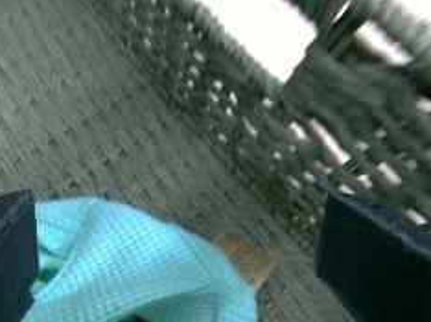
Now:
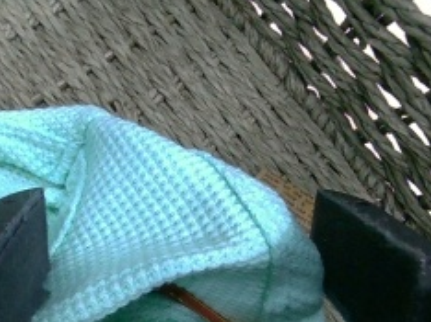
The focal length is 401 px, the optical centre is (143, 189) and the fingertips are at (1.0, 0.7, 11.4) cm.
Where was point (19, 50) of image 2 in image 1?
[39, 159]
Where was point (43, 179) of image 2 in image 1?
[52, 253]
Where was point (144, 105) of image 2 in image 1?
[130, 195]
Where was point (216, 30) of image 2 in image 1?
[181, 139]
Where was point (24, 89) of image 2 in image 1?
[42, 186]
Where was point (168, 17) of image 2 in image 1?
[146, 131]
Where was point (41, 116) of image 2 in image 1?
[55, 205]
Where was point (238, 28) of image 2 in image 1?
[197, 136]
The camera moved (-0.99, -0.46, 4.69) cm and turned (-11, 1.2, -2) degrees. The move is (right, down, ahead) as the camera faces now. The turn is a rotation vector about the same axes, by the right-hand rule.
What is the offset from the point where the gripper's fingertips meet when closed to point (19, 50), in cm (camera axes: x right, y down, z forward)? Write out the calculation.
In image 1: (39, 159)
Lens distortion: small
Without the rotation = (39, 159) rotated by (11, -1.2, 2) degrees = (29, 75)
Disparity in y = 75 - 50 = 25 px
Pixels from centre = 75 - 189 = -114 px
Depth = (focal length · move down - pixels from centre · move ahead) / disparity = (401 · (-0.46) - (-114) · 4.69) / 25 = (-184.46 - (-534.66)) / 25 = 350.2 / 25 = 14.0 cm
Right of the camera = (x - centre x) · depth / focal length = (19 - 143) · 14.0 / 401 = -4.3 cm
Down from the camera = (y - centre y) · depth / focal length = (50 - 189) · 14.0 / 401 = -4.9 cm
From the fingertips = (right, down, depth) - fingertips = (-4.3, -4.9, 14.0) - (1.0, 0.7, 11.4) = (-5.3, -5.6, 2.6) cm
Between the fingers? no
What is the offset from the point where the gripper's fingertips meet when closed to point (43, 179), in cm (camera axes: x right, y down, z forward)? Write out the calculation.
In image 1: (52, 253)
Lens distortion: small, but the parallax is too slight for a reliable depth
Estimated depth ≈ 10.9 cm
Right of the camera = (x - centre x) · depth / focal length = (43 - 143) · 10.9 / 401 = -2.7 cm
Down from the camera = (y - centre y) · depth / focal length = (179 - 189) · 10.9 / 401 = -0.3 cm
From the fingertips = (right, down, depth) - fingertips = (-2.7, -0.3, 10.9) - (1.0, 0.7, 11.4) = (-3.7, -1.0, -0.5) cm
Between the fingers? maybe
